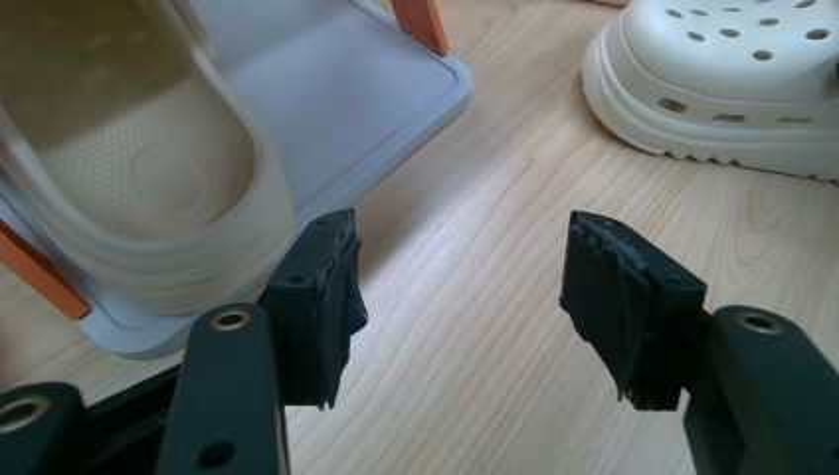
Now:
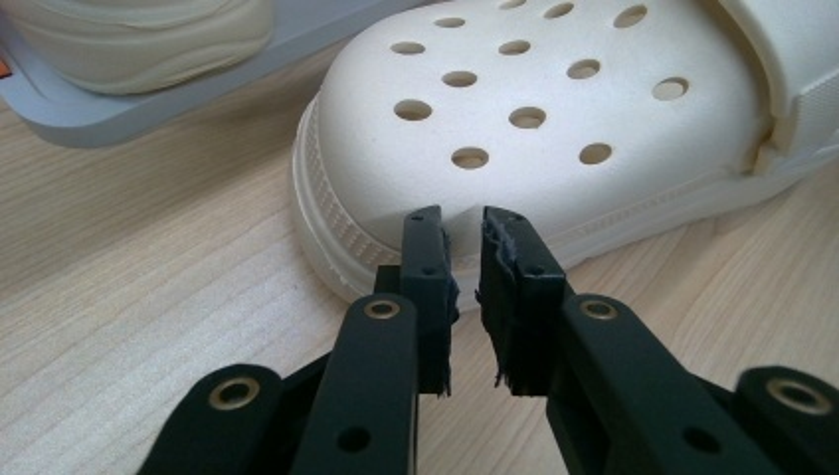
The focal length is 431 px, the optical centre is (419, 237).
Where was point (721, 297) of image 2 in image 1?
hidden
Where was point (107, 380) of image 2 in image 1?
out of view
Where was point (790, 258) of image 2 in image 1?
hidden
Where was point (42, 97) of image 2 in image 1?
[118, 327]
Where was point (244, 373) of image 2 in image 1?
on the gripper
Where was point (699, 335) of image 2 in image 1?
hidden
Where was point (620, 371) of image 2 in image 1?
on the gripper
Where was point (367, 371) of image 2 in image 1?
on the gripper
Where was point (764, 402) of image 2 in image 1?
on the gripper
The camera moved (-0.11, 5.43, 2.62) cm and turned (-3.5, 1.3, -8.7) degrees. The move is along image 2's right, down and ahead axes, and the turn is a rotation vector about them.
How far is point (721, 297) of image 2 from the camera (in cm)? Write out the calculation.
Match in image 1: hidden, so can't triangulate
Estimated depth ≈ 18.9 cm
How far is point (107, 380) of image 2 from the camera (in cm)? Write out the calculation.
Match in image 1: out of view, so can't triangulate
Estimated depth ≈ 12.5 cm
